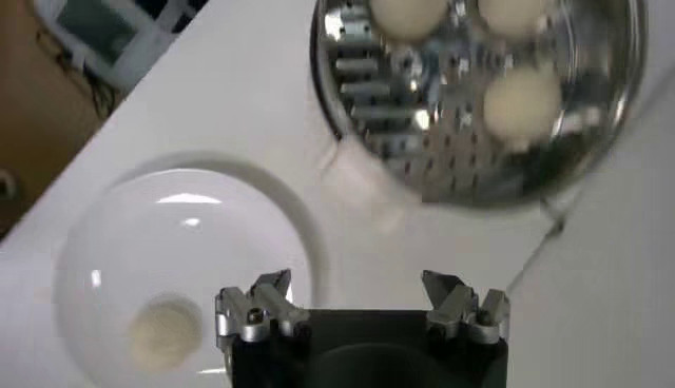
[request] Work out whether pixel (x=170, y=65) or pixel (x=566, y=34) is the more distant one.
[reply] Pixel (x=170, y=65)
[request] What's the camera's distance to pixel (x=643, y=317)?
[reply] 36.3 centimeters
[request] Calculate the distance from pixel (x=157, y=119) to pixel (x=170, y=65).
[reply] 7.1 centimeters
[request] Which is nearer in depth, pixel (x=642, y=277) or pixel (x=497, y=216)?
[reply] Pixel (x=642, y=277)
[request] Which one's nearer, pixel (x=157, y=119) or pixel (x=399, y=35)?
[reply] Pixel (x=399, y=35)
